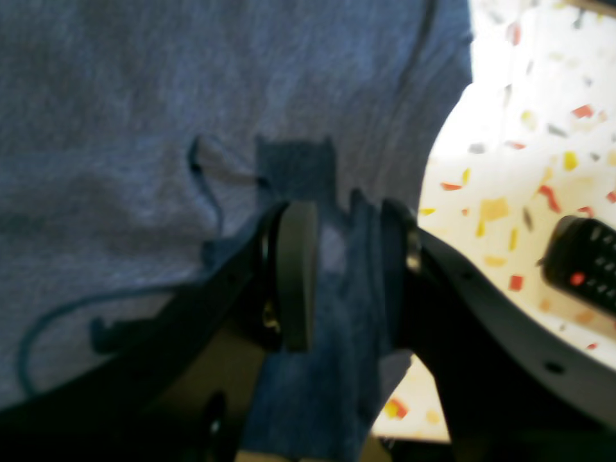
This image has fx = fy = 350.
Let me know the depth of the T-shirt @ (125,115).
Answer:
The estimated depth of the T-shirt @ (125,115) from the camera is 0.161 metres.
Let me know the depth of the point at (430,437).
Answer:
The estimated depth of the point at (430,437) from the camera is 0.191 metres.
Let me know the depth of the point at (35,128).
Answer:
The estimated depth of the point at (35,128) from the camera is 0.155 metres.
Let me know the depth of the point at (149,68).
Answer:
The estimated depth of the point at (149,68) from the camera is 0.162 metres.
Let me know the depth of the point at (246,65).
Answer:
The estimated depth of the point at (246,65) from the camera is 0.169 metres.
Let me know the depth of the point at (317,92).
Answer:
The estimated depth of the point at (317,92) from the camera is 0.175 metres.
